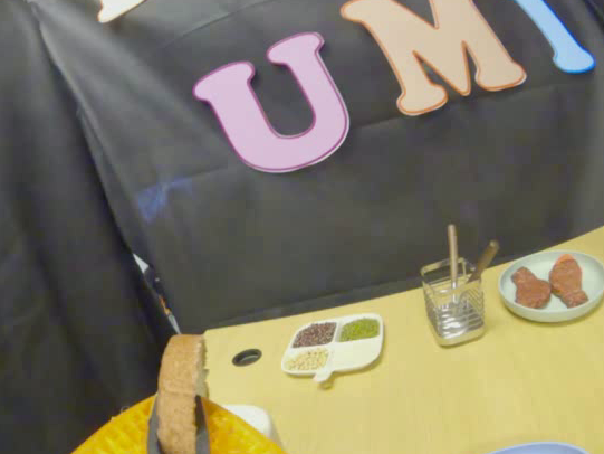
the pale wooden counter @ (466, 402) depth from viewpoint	36.2 centimeters
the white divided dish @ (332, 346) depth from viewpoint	56.7 centimeters
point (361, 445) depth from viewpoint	34.5 centimeters
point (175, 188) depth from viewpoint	85.4 centimeters
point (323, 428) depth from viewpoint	39.0 centimeters
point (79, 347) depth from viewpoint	60.3 centimeters
